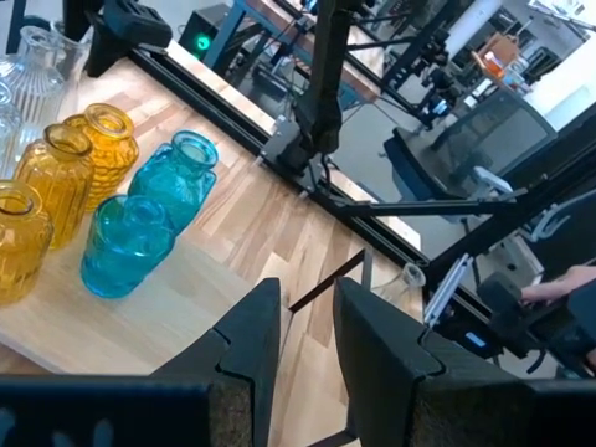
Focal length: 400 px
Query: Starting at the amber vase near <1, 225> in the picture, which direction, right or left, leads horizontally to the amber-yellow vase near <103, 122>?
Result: right
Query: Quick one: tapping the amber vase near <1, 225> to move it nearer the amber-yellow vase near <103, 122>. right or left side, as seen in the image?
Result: left
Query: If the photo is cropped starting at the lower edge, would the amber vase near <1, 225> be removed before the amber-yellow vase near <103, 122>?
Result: yes
